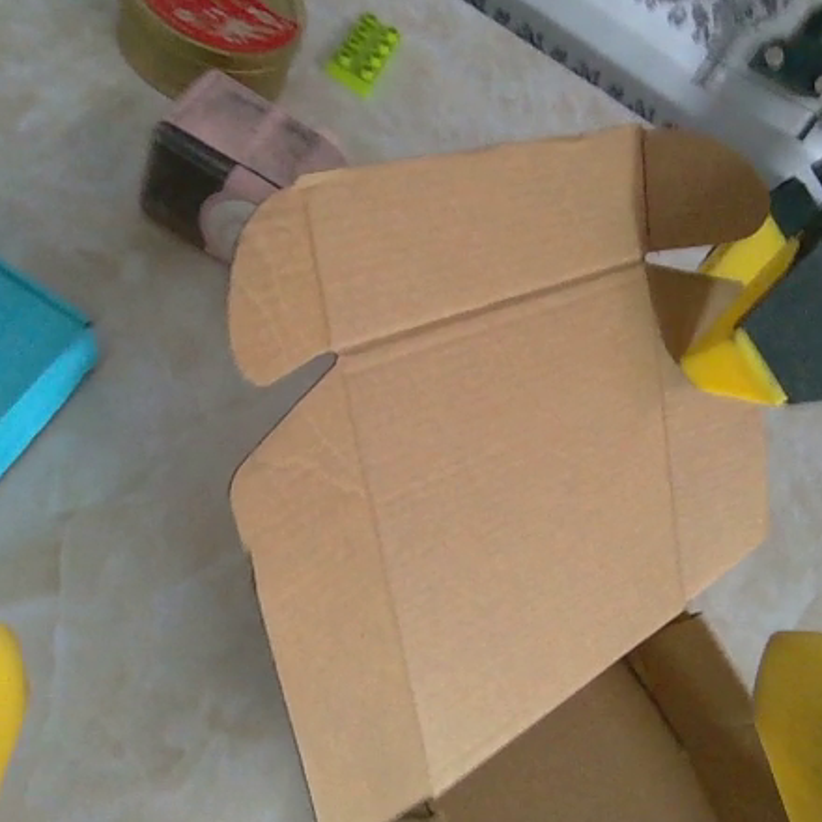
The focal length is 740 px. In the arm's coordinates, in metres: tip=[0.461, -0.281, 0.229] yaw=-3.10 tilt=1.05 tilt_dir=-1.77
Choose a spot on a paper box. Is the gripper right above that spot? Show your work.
Paper box: pixel (501, 494)
Where the gripper would land: (164, 775)
Gap right in the picture ≈ 0.082 m
Gap up in the picture ≈ 0.080 m
Picture right, in the arm's axes = (cos(yaw), sin(yaw)) = (cos(-3.10), sin(-3.10)) = (-0.999, -0.042)
Picture up, in the arm's axes = (-sin(yaw), cos(yaw)) = (0.042, -0.999)
Move = gap right × picture right + gap up × picture up = 0.082 × (-0.999, -0.042) + 0.080 × (0.042, -0.999) = (-0.079, -0.083) m
New position = tip + move = (0.461, -0.281) + (-0.079, -0.083) = (0.382, -0.364) m
Distance to move = √((-0.079)² + (-0.083)²) = 0.115 m
Lined up (within 0.02 m)? 0.115 ≥ 0.02, so no
